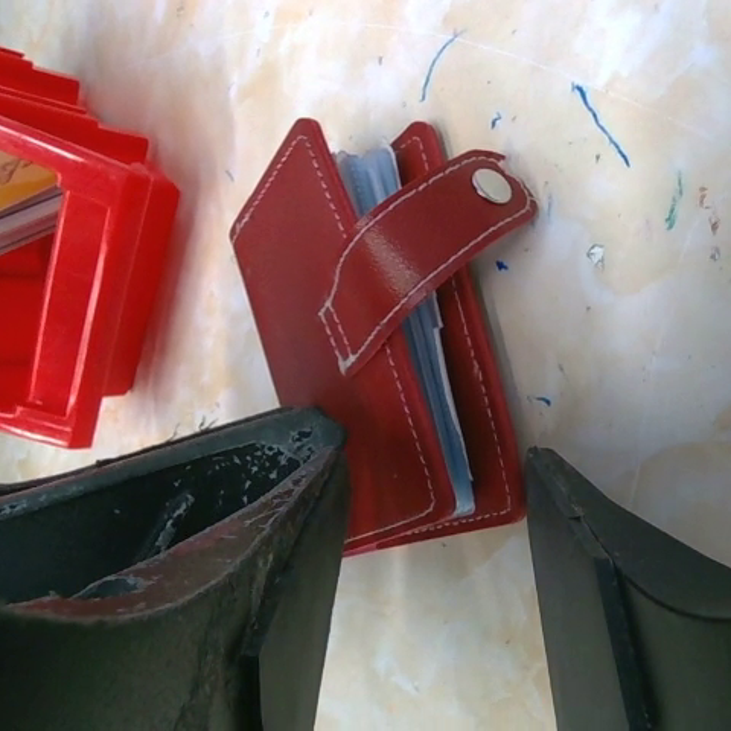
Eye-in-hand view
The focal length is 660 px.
Tell me the gap between the fingertips and the card holder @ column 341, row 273.
A) 26 centimetres B) 5 centimetres C) 15 centimetres D) 9 centimetres
B
